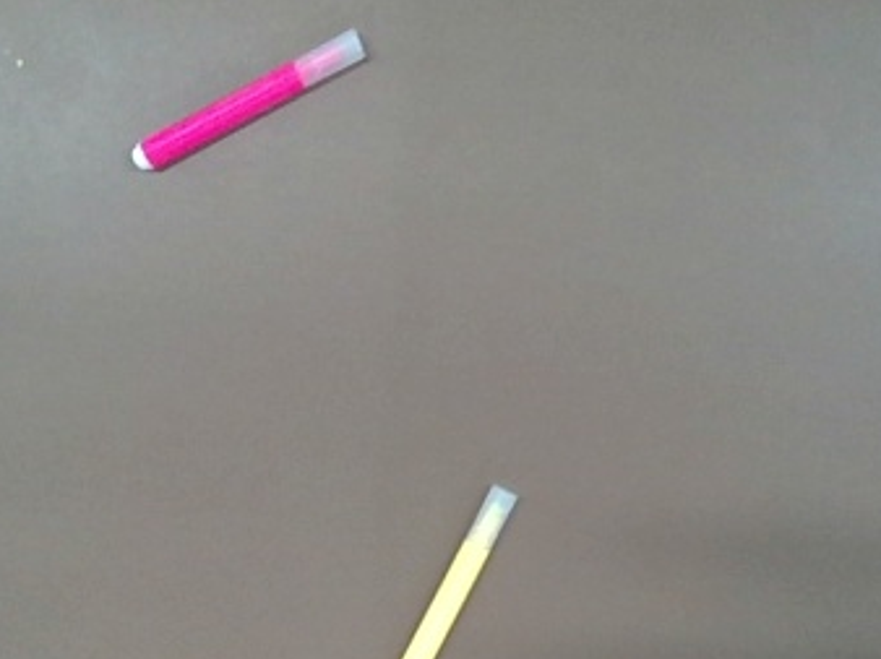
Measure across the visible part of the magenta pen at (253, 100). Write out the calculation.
True size ≈ 13.2 cm
Edge pixels: (134, 163), (360, 44)
Apparent size = √((360 - 134)² + (163 - 44)²) = 255 px
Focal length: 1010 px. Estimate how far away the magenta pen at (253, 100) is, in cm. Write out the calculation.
Distance = focal length · true size / apparent size = 1010 · 13.2 / 255 = 52.3 cm
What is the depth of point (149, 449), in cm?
56.6
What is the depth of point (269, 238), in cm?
54.0
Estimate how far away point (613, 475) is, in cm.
55.3
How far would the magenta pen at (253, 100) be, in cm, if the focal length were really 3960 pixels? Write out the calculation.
Distance = focal length · true size / apparent size = 3960 · 13.2 / 255 = 205.0 cm
